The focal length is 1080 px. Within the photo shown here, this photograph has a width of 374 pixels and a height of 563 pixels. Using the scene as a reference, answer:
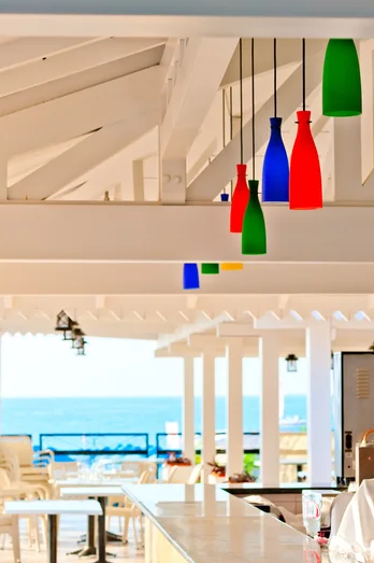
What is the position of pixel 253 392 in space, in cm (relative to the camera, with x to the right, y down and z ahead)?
(460, 770, 7524)

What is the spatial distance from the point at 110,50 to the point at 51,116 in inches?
27.7

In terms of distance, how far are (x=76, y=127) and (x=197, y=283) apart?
74.0 inches

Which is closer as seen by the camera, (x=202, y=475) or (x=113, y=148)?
(x=113, y=148)

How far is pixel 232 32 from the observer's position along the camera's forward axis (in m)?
2.69

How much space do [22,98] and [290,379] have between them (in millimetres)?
65400

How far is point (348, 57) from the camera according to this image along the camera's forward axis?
3.25 metres

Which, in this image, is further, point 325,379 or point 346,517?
point 325,379

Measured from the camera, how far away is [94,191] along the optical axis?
10095 millimetres

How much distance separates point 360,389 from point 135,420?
64.7 m

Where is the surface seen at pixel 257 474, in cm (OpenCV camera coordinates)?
(119, 324, 1821)

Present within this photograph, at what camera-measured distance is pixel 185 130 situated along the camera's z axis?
17.8 feet

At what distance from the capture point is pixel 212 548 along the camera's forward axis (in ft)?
13.1

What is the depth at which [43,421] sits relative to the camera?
7563 cm

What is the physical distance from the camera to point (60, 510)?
9.47m

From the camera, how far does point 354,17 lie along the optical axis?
2.56 metres

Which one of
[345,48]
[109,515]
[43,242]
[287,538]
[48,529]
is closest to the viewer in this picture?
[345,48]

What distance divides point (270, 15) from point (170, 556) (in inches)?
132

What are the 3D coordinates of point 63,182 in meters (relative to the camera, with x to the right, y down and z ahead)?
(-0.73, -0.59, 6.45)

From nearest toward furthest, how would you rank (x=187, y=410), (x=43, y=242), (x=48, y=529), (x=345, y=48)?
1. (x=345, y=48)
2. (x=43, y=242)
3. (x=48, y=529)
4. (x=187, y=410)

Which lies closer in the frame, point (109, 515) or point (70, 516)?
point (109, 515)

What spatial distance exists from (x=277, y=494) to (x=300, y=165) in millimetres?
5236

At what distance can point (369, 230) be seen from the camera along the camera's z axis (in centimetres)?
667
